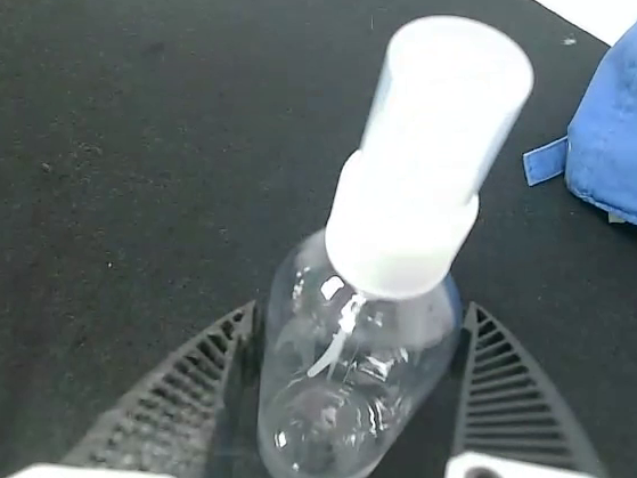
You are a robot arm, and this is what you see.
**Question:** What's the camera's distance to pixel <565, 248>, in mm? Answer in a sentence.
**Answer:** That's 240 millimetres.

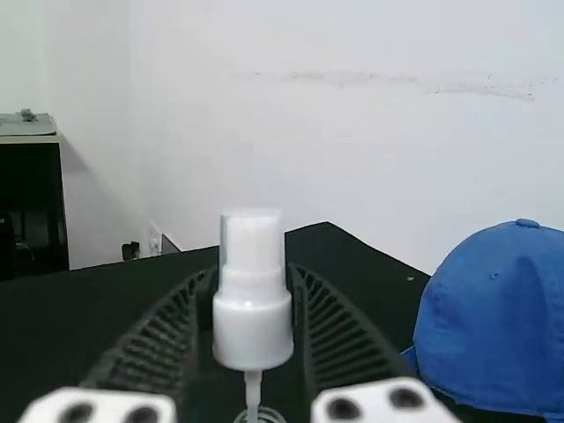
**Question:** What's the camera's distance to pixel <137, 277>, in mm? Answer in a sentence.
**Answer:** That's 436 millimetres.

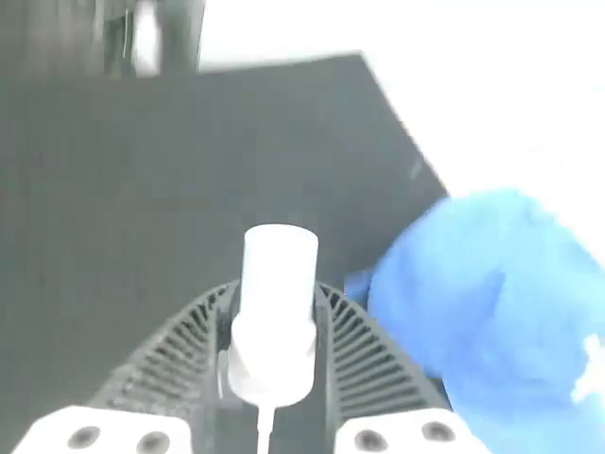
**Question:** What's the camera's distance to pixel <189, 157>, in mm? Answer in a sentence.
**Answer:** That's 412 millimetres.

